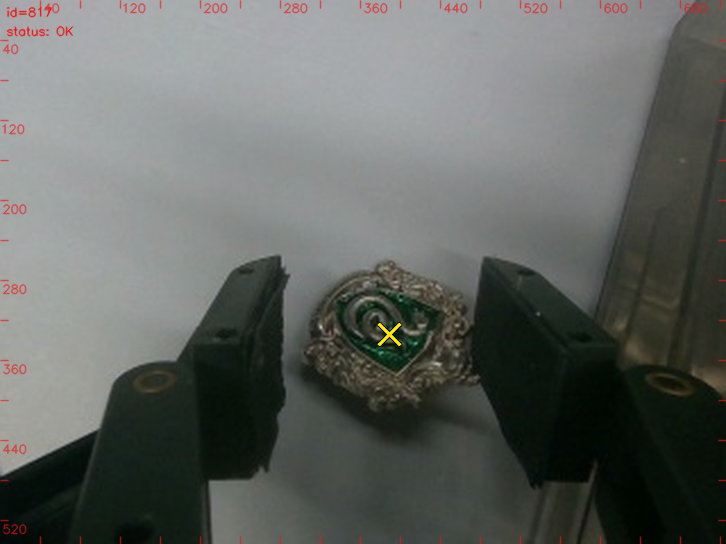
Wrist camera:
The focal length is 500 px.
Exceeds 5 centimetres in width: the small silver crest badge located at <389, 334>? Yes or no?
No
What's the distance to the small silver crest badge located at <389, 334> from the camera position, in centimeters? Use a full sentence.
The distance from the camera to the small silver crest badge located at <389, 334> is 11.6 centimetres.
